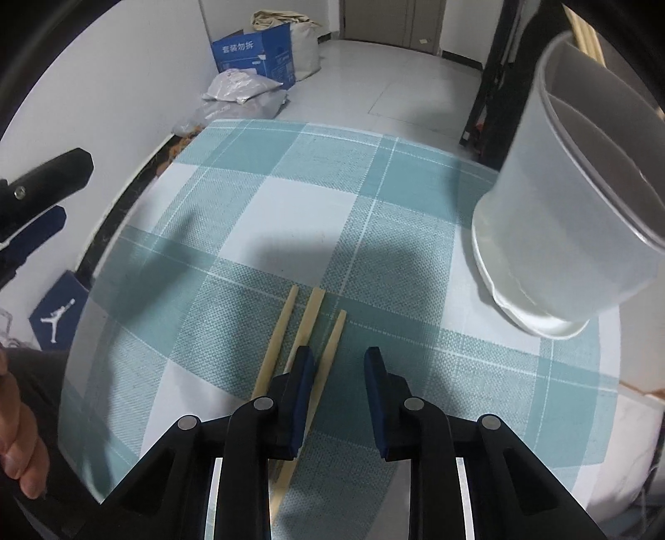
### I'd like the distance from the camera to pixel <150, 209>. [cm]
16.7

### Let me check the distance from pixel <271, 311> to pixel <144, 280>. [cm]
10.2

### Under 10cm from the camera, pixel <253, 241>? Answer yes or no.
No

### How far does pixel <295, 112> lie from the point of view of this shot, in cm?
87.9

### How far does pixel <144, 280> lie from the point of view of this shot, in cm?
14.3

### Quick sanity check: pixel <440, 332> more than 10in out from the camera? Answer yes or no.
No

